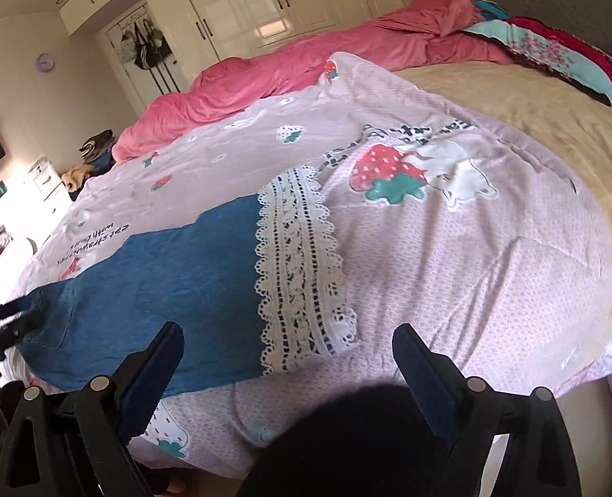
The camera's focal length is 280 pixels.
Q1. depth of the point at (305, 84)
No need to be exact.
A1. 76 centimeters

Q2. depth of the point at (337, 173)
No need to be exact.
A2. 28 centimeters

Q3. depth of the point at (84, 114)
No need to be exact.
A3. 185 centimeters

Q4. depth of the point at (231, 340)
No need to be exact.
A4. 19 centimeters

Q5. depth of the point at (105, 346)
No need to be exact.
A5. 22 centimeters

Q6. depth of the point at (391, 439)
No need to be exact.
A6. 12 centimeters

